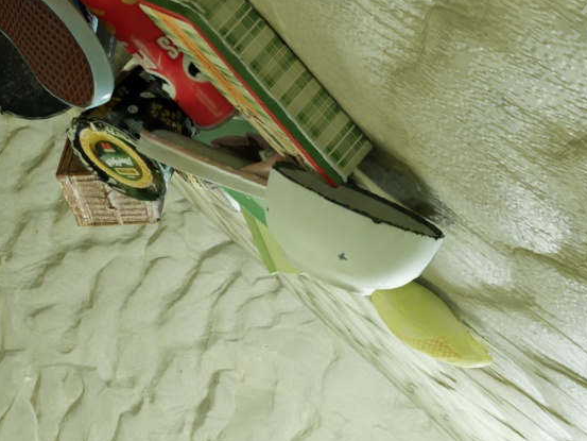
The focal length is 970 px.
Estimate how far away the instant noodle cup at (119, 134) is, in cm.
112.6
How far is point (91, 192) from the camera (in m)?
1.214
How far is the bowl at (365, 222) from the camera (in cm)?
81.8
